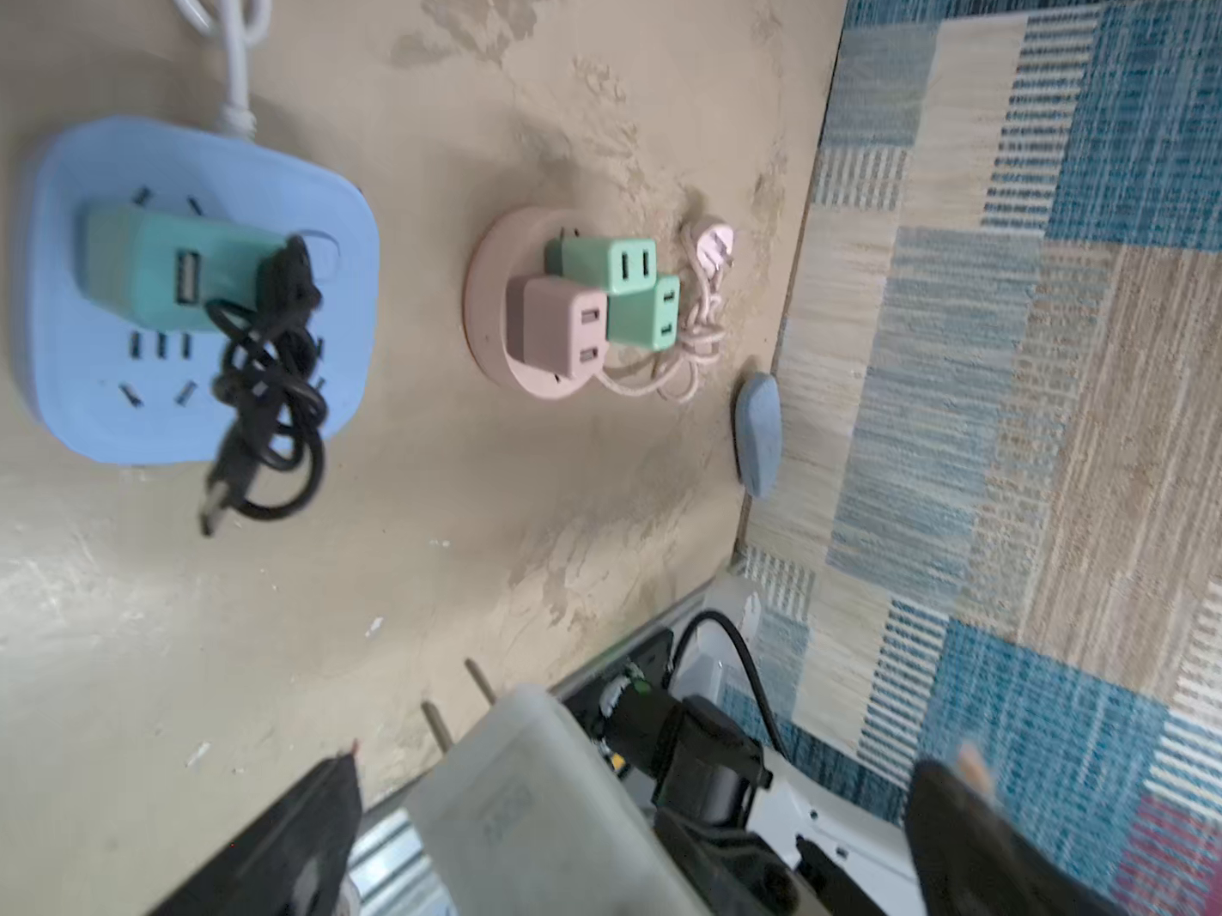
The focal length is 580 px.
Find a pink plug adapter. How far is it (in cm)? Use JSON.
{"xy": [556, 309], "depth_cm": 29.6}
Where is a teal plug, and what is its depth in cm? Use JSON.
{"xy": [166, 263], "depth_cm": 16.6}
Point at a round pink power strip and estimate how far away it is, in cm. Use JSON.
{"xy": [509, 252], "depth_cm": 30.4}
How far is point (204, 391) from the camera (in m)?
0.210
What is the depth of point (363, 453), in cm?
28.2
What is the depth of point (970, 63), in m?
0.630
